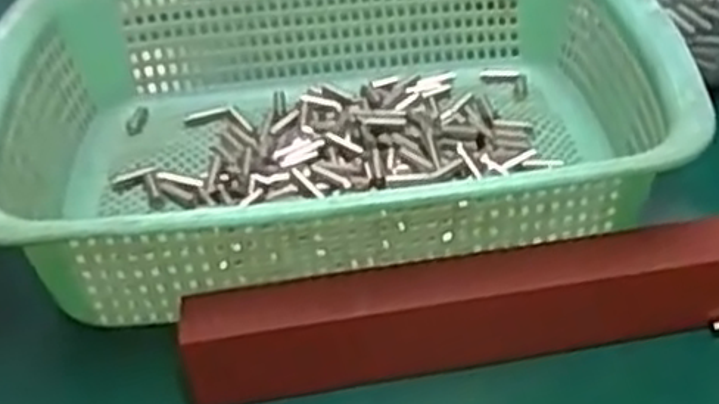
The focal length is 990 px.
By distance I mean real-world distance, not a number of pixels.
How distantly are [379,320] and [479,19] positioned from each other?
0.233 meters

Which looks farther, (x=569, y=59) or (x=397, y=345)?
(x=569, y=59)

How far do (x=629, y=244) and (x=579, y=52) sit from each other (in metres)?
0.168

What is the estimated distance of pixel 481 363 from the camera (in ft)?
1.291

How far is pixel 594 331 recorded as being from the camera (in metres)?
0.391

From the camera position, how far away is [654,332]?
0.394 m

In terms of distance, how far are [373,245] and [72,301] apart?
4.58 inches

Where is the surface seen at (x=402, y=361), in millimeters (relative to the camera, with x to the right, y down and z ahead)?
(18, 63, 390)

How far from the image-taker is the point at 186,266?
1.255 feet

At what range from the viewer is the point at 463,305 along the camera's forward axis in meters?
0.373

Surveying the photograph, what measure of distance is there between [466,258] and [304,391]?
81 mm

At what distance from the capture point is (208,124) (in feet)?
1.734

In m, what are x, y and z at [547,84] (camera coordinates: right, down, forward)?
(0.103, -0.064, 0.534)

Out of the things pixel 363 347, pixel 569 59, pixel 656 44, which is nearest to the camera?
pixel 363 347

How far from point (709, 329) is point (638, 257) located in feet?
0.159

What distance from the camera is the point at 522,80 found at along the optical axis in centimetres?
53.6

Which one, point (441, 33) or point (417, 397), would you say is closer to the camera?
point (417, 397)

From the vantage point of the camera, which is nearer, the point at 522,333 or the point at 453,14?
the point at 522,333

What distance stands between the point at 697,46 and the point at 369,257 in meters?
0.241

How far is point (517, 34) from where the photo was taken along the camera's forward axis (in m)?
0.546

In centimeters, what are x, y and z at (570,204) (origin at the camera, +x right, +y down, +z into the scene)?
(8.3, 0.1, 38.0)

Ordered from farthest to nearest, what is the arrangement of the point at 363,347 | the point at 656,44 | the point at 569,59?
the point at 569,59
the point at 656,44
the point at 363,347

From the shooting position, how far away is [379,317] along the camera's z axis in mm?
372
